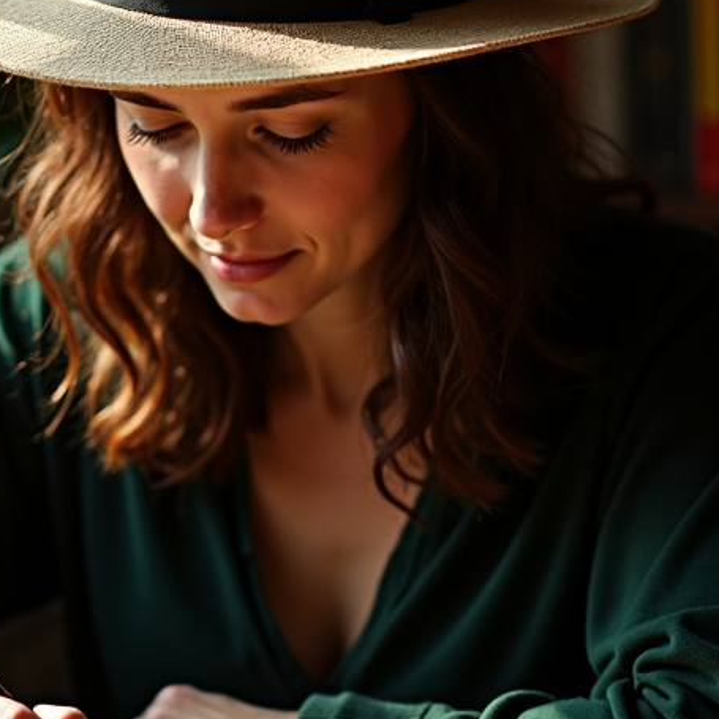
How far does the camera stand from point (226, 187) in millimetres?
1254

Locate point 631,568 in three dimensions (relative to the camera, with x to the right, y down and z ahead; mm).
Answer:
(190, 146, 1296)

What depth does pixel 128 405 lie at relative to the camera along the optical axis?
4.83 feet

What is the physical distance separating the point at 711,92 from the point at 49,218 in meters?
1.36

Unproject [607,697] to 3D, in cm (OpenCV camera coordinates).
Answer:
(16, 22, 120)

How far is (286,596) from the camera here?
148cm

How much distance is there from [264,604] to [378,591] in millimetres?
91

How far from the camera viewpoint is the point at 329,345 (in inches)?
60.0

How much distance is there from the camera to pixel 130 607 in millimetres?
1511

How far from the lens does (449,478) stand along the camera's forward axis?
137 centimetres

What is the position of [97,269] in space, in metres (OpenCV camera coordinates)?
(-0.21, -0.07, 1.46)

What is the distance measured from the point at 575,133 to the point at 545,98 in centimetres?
7

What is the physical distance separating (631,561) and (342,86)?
0.39 m

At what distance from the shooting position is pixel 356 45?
1.18 m

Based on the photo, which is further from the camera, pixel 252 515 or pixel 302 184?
pixel 252 515

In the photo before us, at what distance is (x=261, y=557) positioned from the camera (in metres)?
1.50

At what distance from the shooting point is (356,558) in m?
1.48

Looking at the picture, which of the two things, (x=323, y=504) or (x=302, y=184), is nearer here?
(x=302, y=184)

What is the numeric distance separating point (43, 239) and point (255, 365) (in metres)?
0.20

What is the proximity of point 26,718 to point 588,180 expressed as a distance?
698mm

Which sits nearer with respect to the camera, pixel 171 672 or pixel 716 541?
pixel 716 541
